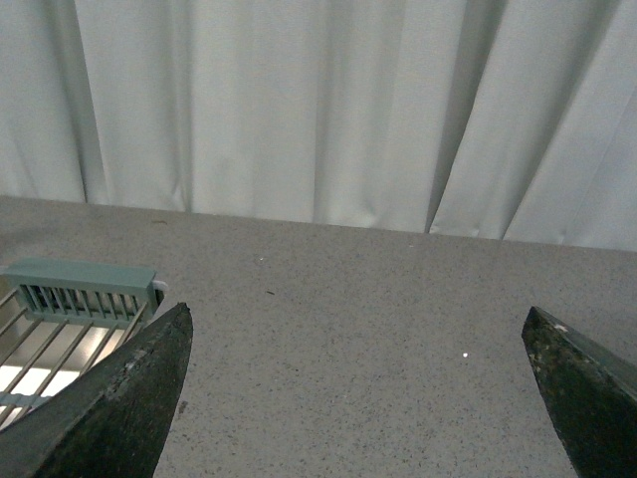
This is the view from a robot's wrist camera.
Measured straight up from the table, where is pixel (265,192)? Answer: 5.0 cm.
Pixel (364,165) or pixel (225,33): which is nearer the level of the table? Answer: Pixel (364,165).
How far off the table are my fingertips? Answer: 27.1 cm.
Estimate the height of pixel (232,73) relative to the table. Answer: 22.8 cm.
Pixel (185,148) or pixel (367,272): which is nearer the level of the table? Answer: Pixel (367,272).
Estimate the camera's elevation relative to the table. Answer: 34.4 cm.
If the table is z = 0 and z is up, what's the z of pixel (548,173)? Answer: 12.8 cm.
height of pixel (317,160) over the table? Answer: 10.9 cm.
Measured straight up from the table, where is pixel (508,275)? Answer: 0.0 cm.
